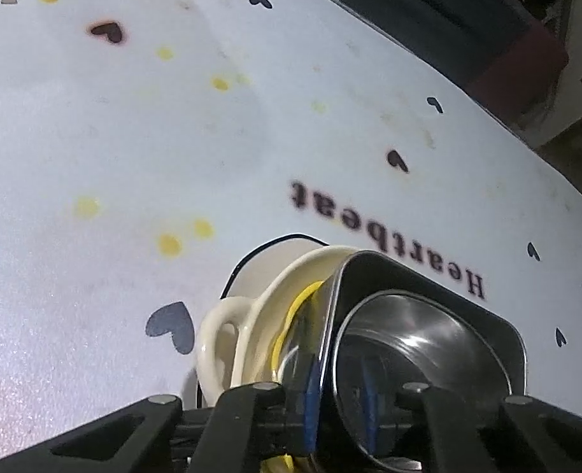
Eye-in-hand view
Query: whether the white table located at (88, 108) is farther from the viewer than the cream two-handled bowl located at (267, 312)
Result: yes
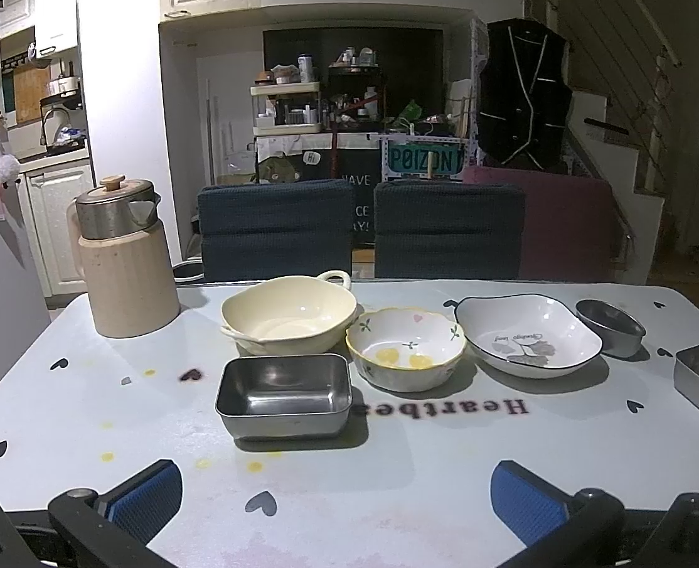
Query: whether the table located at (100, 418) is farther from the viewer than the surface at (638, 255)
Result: no
